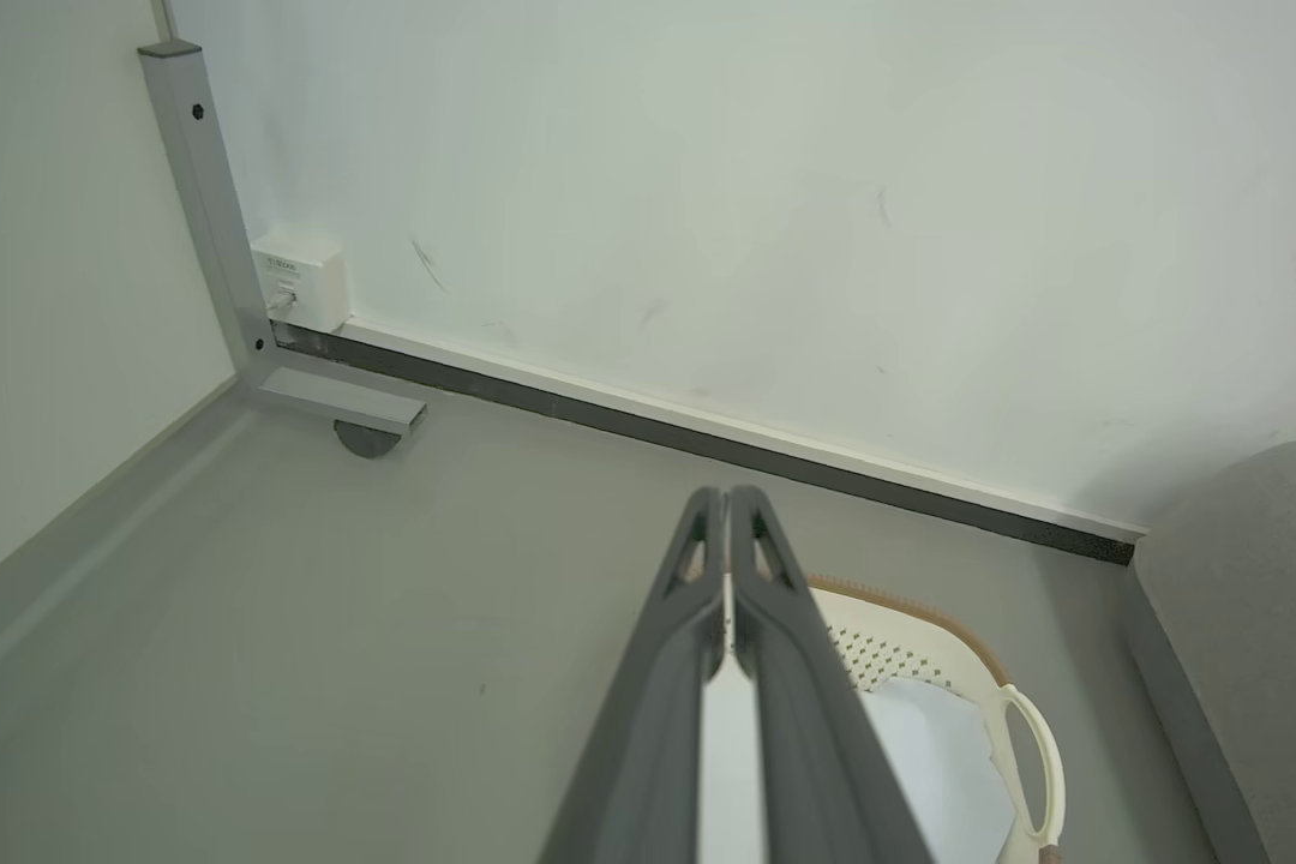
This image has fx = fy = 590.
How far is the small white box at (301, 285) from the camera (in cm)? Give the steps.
Actual span ≈ 11.4 cm
Edges: (294, 229), (308, 329)
Span in the image = √((308 − 294)² + (329 − 229)²) = 101 px
Distance = focal length × actual span ÷ span in the image = 590 × 11.4 ÷ 101 = 66.6 cm
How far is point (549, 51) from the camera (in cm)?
52.8
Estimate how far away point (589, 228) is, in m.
0.629
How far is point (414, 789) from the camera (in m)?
0.447
